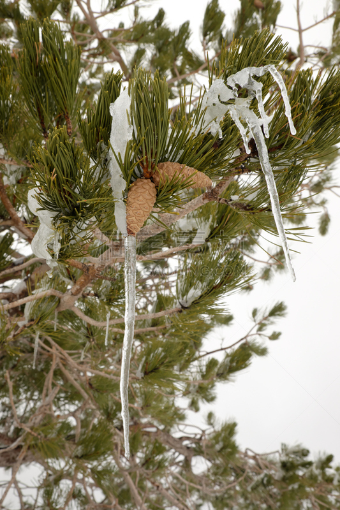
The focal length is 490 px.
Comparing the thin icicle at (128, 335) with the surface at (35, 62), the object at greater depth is the surface at (35, 62).
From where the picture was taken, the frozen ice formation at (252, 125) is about 18.9 in away.
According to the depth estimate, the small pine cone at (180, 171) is 20.2 in from the camera.
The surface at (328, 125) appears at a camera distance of 21.8 in.
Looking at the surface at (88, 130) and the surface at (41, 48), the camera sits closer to the surface at (88, 130).
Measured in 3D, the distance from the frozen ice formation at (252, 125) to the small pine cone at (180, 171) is 3.4 in.
